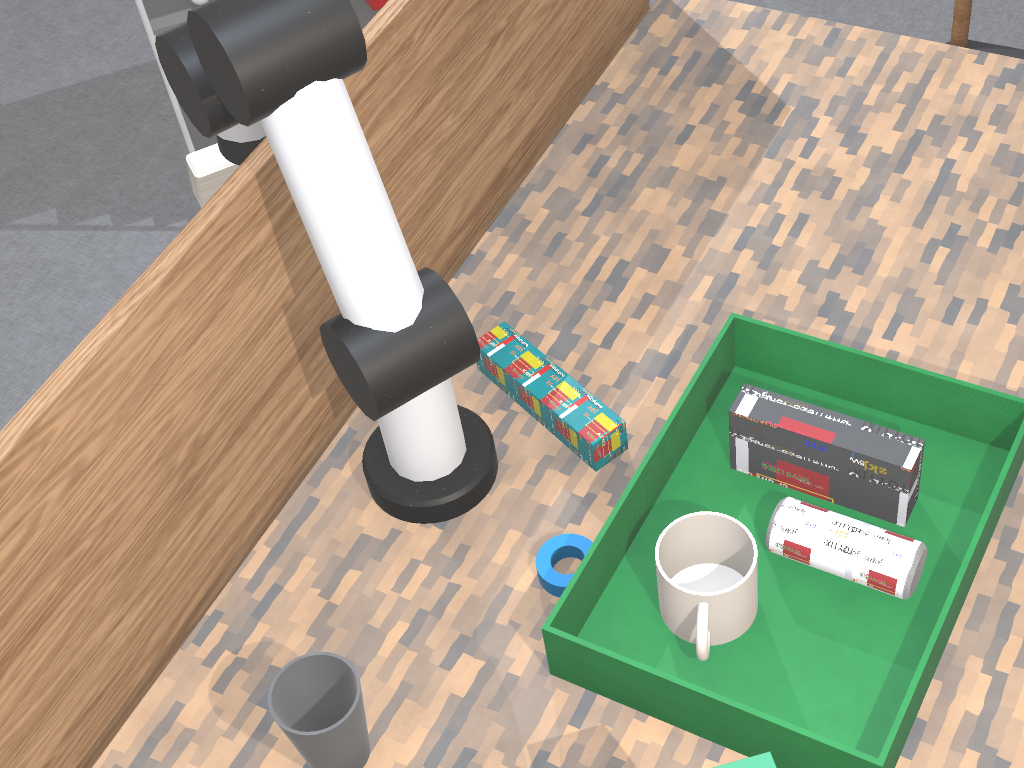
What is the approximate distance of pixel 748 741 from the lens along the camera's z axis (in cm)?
127.6

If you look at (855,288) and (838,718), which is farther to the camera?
(855,288)

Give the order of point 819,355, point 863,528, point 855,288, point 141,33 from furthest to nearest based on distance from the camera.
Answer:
point 141,33
point 855,288
point 819,355
point 863,528

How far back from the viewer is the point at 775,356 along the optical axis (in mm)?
1536

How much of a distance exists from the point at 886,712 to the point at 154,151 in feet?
8.28

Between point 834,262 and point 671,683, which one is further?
point 834,262

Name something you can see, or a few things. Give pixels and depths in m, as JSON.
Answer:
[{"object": "box", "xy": [825, 454], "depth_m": 1.404}, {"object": "can", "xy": [846, 547], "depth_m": 1.360}]

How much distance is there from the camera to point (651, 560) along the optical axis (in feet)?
4.70

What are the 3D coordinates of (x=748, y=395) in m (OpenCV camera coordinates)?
(0.219, 0.011, 1.437)

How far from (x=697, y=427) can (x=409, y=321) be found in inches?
13.30

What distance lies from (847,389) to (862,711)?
0.34m

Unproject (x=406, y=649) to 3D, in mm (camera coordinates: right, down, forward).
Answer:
(-96, 241, 1406)

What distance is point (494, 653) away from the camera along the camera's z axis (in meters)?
1.39

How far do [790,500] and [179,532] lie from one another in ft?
1.84

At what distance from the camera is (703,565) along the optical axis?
141.9cm

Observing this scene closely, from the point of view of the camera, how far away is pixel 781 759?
1.27 m

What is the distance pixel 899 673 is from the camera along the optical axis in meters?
1.33

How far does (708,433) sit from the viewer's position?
152.4 centimetres
